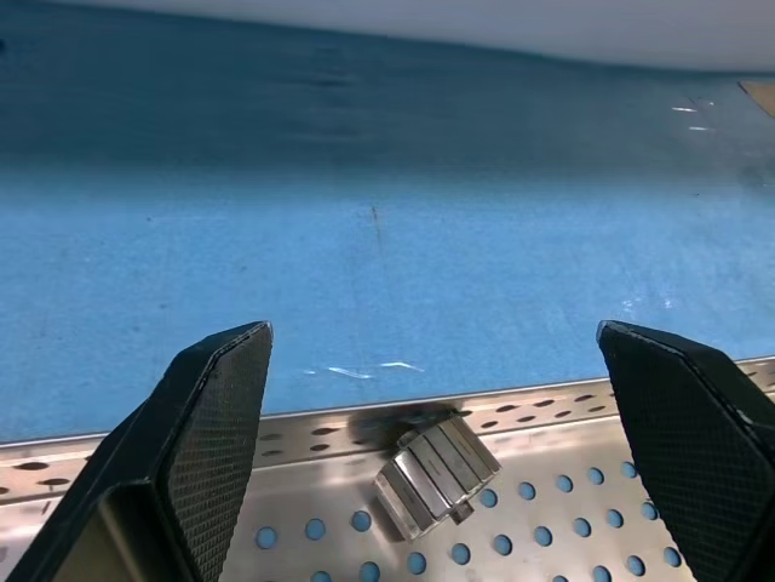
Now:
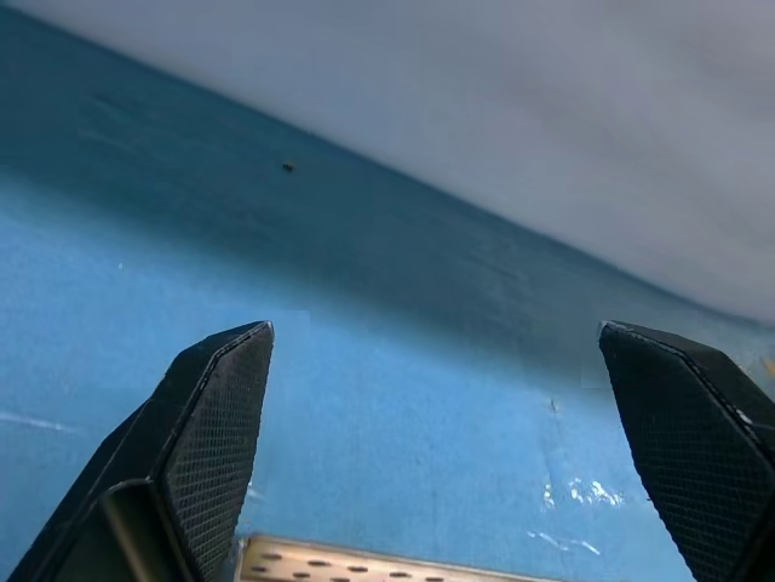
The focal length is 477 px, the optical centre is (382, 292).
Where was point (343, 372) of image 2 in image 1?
[18, 252]
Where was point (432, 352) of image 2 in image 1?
[183, 194]
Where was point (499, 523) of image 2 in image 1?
hidden
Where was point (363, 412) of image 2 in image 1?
[37, 292]
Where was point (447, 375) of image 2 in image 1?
[201, 216]
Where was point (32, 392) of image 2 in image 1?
out of view
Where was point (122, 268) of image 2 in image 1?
out of view
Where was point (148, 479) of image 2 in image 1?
on the gripper
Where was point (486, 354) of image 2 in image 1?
[278, 177]
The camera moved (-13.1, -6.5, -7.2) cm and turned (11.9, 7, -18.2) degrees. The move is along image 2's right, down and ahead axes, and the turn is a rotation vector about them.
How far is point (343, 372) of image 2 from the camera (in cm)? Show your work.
In image 1: (18, 252)
Lens distortion: small
Without the rotation = (18, 252) rotated by (-11.9, -7, 18.2) degrees = (-55, 220)
Parallax in x = -55 - 343 = -398 px
Pixels from centre = -55 - 382 = -437 px
Depth = (focal length × move right - pixels from centre × move ahead) / parallax = (477 × (-13.1) - (-437) × (-7.2)) / (-398) = (-6248.7 - 3146.4) / (-398) = -9395.1 / (-398) = 23.6 cm
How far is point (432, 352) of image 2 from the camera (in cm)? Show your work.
In image 1: (183, 194)
Lens distortion: small
Without the rotation = (183, 194) rotated by (-11.9, -7, 18.2) degrees = (147, 223)
Parallax in x = 147 - 432 = -285 px
Pixels from centre = 147 - 382 = -235 px
Depth = (focal length × move right - pixels from centre × move ahead) / parallax = (477 × (-13.1) - (-235) × (-7.2)) / (-285) = (-6248.7 - 1692) / (-285) = -7940.7 / (-285) = 27.9 cm
